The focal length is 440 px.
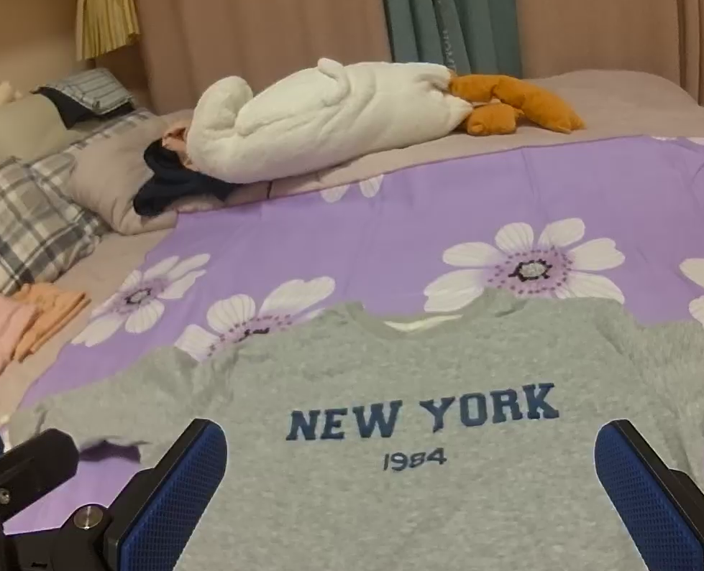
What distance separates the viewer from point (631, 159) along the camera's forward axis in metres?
0.570

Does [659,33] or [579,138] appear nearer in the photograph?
[579,138]

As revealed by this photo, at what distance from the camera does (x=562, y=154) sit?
62.0 cm

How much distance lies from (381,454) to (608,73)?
4.218 ft

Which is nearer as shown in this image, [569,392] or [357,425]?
[569,392]

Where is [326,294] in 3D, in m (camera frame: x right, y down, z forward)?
(-0.031, 0.011, 0.540)

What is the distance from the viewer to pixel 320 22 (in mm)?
1319

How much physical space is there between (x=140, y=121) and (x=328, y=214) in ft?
3.202

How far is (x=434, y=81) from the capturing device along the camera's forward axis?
79.8cm

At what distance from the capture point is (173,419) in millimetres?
391

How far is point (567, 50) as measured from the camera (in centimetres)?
115.0

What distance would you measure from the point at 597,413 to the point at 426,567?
168 millimetres

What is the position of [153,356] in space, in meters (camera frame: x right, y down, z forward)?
(-0.217, 0.075, 0.445)

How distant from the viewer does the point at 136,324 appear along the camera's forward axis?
58.8 centimetres

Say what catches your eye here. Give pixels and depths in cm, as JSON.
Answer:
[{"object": "small grey sweatshirt", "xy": [429, 521], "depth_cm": 25.1}, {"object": "purple flowered sheet", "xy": [595, 191], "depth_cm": 57.3}]

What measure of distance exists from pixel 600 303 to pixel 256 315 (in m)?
0.388

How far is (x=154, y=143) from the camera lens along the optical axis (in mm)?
850

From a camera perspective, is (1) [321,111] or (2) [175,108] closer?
(1) [321,111]
